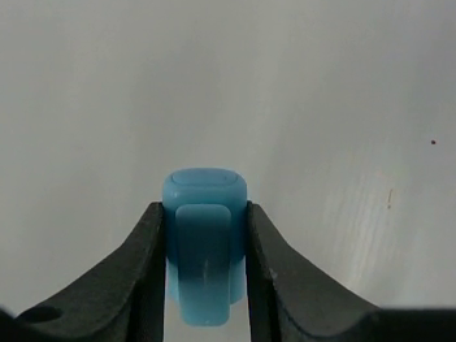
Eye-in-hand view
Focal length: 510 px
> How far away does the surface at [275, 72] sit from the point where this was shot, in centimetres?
38 centimetres
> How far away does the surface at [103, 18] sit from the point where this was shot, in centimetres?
48 centimetres
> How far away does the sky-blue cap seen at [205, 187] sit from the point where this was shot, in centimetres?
14 centimetres
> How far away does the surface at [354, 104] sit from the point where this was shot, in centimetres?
35 centimetres
